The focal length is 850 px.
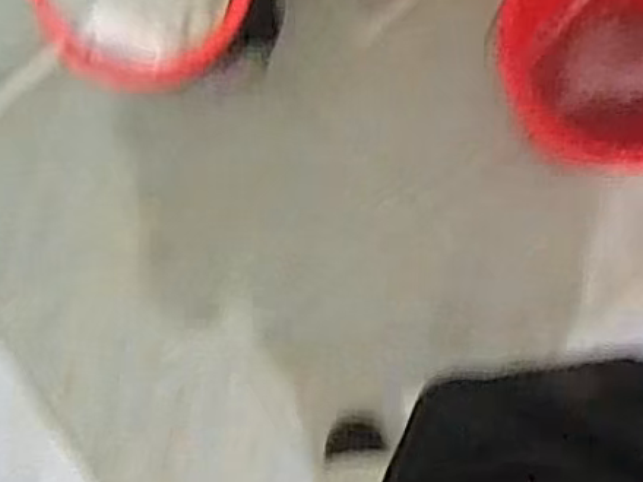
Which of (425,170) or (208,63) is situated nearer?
(208,63)

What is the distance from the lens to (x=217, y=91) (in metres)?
1.307

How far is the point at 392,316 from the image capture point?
1.328m

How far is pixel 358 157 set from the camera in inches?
52.16

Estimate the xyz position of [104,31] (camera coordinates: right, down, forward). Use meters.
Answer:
(-0.261, -0.249, 1.056)

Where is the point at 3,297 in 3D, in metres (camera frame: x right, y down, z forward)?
(-0.517, 0.093, 1.382)

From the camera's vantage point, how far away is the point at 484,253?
1.303m

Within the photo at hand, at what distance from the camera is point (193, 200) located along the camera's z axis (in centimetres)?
131.9

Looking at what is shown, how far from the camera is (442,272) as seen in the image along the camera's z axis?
1317 millimetres

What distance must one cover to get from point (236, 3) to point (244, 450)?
66.7 cm

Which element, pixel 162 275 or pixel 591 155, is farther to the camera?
pixel 162 275

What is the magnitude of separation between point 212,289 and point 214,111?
0.889ft

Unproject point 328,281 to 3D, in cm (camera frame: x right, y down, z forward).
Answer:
(1.0, 6.5, 133.7)

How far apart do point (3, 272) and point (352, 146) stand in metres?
0.601

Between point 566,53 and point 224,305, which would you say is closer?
point 566,53

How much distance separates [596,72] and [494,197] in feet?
0.772

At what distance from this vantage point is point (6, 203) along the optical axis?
54.76 inches

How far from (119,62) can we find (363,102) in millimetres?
397

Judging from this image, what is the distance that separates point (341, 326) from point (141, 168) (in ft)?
1.286

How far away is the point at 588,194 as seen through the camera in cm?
121.9

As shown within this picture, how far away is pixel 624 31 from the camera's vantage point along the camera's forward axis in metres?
1.130
